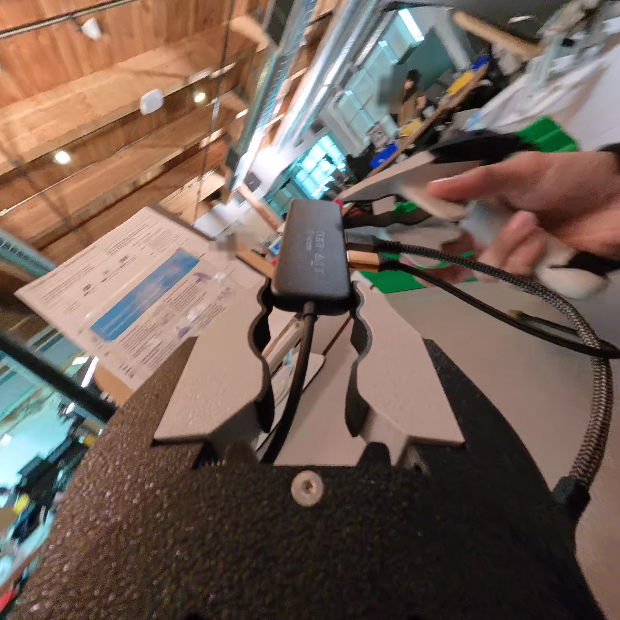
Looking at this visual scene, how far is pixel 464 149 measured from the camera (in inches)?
6.89

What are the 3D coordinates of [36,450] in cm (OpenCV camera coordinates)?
(-405.2, 208.9, 385.6)

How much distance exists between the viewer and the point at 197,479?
51mm

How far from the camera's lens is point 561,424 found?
0.18 m

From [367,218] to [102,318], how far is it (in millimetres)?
477

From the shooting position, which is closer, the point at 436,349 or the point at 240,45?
the point at 436,349

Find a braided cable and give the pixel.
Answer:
(503,278)

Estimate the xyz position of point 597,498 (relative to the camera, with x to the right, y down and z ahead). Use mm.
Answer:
(165, 108, 149)

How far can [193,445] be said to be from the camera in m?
0.06

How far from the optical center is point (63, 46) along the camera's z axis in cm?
233.7

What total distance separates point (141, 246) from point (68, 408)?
4.241 feet

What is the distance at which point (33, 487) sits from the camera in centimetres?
223.4

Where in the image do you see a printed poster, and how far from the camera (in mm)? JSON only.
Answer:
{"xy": [134, 302], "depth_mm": 465}

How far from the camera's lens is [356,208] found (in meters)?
3.31

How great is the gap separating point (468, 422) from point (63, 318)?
60.3cm

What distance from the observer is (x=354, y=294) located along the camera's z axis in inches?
4.88

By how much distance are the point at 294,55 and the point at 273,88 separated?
536 millimetres

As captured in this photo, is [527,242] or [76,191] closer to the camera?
[527,242]

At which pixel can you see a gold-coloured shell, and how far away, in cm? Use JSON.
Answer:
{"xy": [364, 260], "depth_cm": 15.2}

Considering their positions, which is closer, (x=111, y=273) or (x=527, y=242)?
(x=527, y=242)
